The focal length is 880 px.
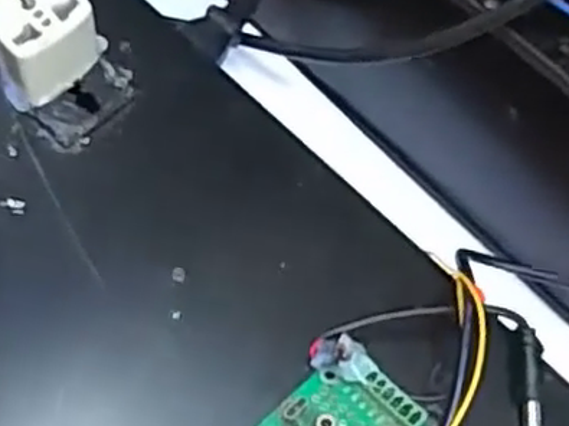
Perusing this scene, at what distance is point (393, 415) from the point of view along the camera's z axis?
0.29m

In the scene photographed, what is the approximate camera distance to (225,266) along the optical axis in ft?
1.08

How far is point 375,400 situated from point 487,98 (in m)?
0.13

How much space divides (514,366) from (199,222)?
0.416ft

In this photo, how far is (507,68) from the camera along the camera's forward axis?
331mm

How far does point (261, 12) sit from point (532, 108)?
0.14 m

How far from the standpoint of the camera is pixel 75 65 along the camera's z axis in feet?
1.12

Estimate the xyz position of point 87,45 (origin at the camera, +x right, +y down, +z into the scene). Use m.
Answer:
(-0.076, -0.065, 0.339)

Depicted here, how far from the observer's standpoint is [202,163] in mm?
353

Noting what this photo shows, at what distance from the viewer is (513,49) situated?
32.2 centimetres

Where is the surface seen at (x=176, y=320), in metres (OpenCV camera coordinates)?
(-0.039, 0.039, 0.317)

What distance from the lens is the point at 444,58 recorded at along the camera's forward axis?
1.171 ft

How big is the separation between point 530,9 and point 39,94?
180 millimetres

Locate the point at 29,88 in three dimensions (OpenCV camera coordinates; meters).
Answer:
(-0.100, -0.049, 0.338)

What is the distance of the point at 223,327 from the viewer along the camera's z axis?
318 millimetres

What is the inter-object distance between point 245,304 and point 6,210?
0.325 feet

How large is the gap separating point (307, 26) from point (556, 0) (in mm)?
123

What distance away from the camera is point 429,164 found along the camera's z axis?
0.41m
